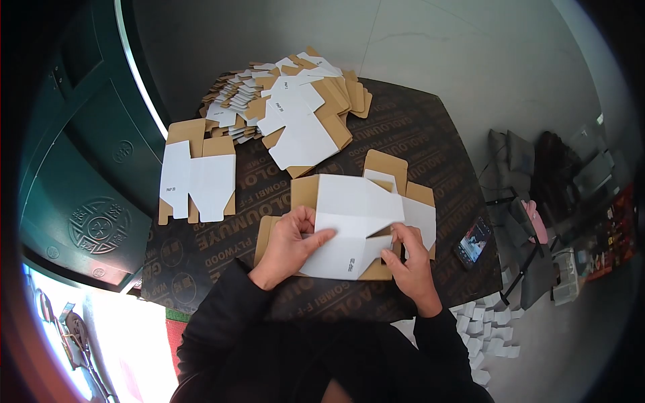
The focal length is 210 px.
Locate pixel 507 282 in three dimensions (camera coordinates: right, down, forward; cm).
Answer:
(146.8, 66.2, 119.4)

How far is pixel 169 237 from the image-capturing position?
333mm

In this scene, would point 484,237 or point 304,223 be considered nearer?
point 304,223

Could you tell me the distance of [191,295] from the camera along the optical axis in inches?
11.74

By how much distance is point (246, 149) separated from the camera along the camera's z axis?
0.459m

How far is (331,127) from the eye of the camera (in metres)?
0.479

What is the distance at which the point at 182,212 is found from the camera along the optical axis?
0.354 metres

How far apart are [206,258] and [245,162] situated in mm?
233

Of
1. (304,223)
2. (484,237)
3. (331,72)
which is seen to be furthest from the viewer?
(331,72)

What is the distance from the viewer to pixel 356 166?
1.605 ft

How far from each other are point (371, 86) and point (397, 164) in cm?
37.5

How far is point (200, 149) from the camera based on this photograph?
387mm

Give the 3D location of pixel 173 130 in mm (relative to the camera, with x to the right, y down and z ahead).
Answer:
(-396, -180, 368)

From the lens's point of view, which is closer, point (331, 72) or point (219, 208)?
point (219, 208)

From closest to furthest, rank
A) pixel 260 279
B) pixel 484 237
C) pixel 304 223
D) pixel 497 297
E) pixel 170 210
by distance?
pixel 260 279 < pixel 304 223 < pixel 170 210 < pixel 484 237 < pixel 497 297

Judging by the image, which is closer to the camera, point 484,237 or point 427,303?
point 427,303

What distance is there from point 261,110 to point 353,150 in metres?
0.246

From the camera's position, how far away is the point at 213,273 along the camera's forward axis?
330 millimetres

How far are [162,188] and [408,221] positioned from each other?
1.820 ft

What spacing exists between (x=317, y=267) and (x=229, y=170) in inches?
10.61

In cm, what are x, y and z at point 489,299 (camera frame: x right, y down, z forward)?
(113.5, 69.4, 107.4)

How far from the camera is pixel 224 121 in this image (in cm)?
43.0

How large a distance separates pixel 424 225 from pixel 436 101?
0.594 metres
